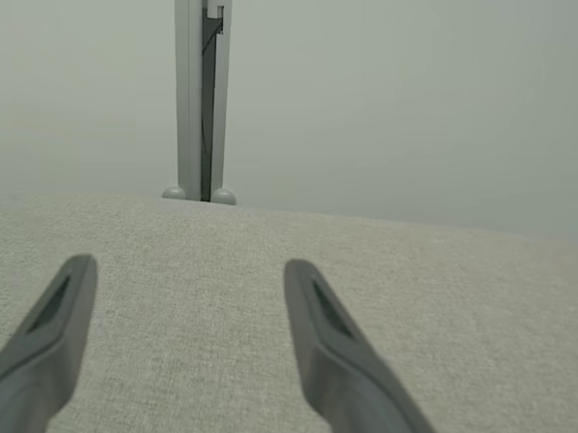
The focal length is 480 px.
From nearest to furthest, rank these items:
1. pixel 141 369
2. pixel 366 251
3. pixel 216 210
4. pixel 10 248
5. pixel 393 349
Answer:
pixel 141 369, pixel 393 349, pixel 10 248, pixel 366 251, pixel 216 210

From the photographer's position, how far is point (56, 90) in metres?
0.664

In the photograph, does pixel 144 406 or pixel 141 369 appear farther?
pixel 141 369

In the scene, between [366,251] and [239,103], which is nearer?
[366,251]

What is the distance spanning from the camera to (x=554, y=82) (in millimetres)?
669

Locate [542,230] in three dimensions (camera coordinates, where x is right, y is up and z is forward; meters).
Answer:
(0.360, -0.021, 0.755)

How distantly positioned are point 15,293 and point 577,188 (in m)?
0.730

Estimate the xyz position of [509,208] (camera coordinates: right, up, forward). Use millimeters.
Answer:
(309, 10, 743)

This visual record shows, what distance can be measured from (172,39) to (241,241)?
0.403 meters

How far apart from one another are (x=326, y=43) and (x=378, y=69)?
7.7 cm

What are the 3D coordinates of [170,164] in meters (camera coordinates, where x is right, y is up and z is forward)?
(-0.182, 0.082, 0.715)

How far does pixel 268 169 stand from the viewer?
2.379 feet

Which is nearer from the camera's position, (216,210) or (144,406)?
(144,406)

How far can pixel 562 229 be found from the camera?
753 mm

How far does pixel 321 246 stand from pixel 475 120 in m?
0.415

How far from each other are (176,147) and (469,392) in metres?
0.559

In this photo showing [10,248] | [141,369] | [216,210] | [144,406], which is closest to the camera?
[144,406]

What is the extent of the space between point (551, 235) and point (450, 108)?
0.817 ft

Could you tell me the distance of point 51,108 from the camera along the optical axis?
0.674m

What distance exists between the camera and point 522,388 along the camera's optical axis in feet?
0.846

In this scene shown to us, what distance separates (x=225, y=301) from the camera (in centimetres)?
28.8

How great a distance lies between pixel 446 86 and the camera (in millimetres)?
672

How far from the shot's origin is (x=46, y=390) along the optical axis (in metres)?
0.070
